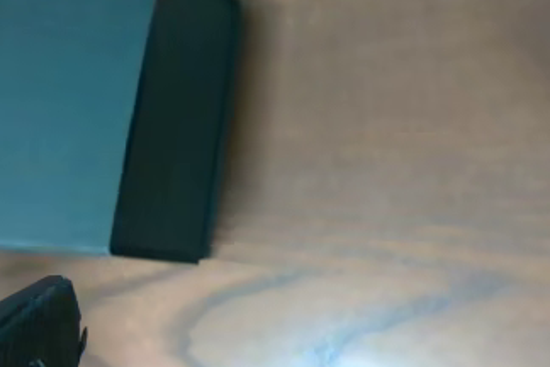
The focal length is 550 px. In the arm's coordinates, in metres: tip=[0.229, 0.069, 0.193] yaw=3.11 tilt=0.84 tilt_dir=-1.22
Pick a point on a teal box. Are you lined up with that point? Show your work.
Teal box: at (55, 158)
Going straight down, the gripper lands at: (495, 310)
Error right in the picture ≈ -0.213 m
Error up in the picture ≈ 0.075 m
Picture right, in the arm's axes = (cos(yaw), sin(yaw)) = (cos(3.11), sin(3.11)) = (-1.000, 0.032)
Picture up, in the arm's axes = (-sin(yaw), cos(yaw)) = (-0.032, -1.000)
Move = error right × picture right + error up × picture up = -0.213 × (-1.000, 0.032) + 0.075 × (-0.032, -1.000) = (0.211, -0.082) m
New position = tip + move = (0.229, 0.069) + (0.211, -0.082) = (0.440, -0.013) m
Length of the move = √(0.211² + (-0.082)²) = 0.226 m
Lined up (within 0.02 m)? 0.226 ≥ 0.02, so no
